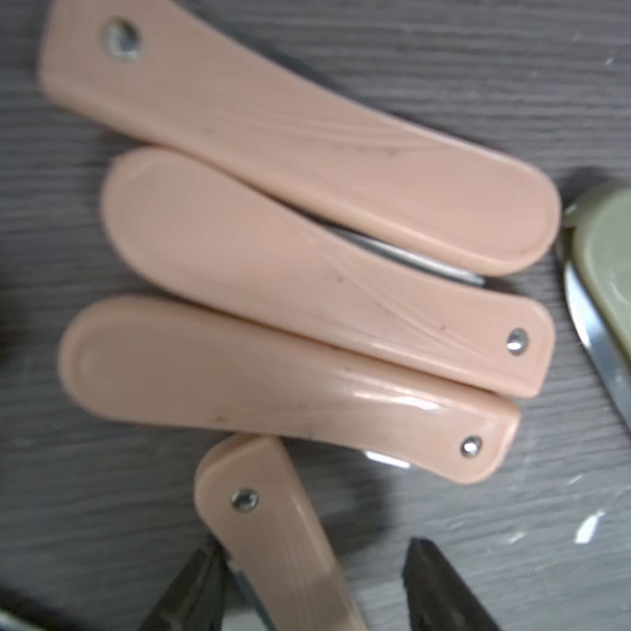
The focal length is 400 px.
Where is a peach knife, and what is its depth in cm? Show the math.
Location: (264, 509)
Edge pixels: (250, 602), (337, 560)
Span in the image = sqrt((337 - 250)^2 + (602 - 560)^2) = 97 px
Physical span ≈ 2.1 cm
Depth = focal length * physical span / span in the image = 400 * 2.1 / 97 = 8.7 cm
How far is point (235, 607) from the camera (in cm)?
9.6
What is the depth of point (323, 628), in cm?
9.2
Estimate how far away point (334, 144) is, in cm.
7.1
